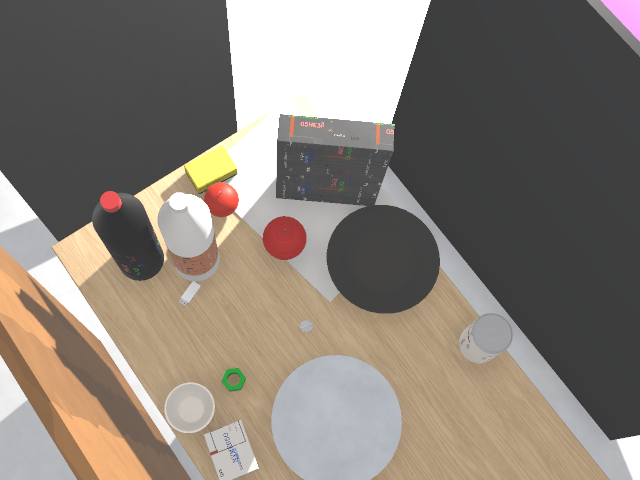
[request] What's the depth to the box @ (231, 451)? (in m) A rough figure will do.
[reply] roughly 1.4 metres
[request] Estimate how far from the lens the plate @ (336, 420) is. (in m) A rough figure will do.
[reply] roughly 1.4 metres
[request] Determine whether the spot at (281, 243) is positioned at a distance of less than 0.84 metres from the camera.
[reply] no
[request] what is distance of the plug @ (189, 293) to the camera
(in m) A rough figure will do.
[reply] roughly 1.5 metres
[request] Next, the distance between the plug @ (189, 293) and the box @ (231, 451). (in m) A rough figure will do.
[reply] roughly 0.3 metres
[request] In terms of depth, which comes first from the camera: the spot at (565, 14) or the spot at (445, 264)?
[reply] the spot at (565, 14)
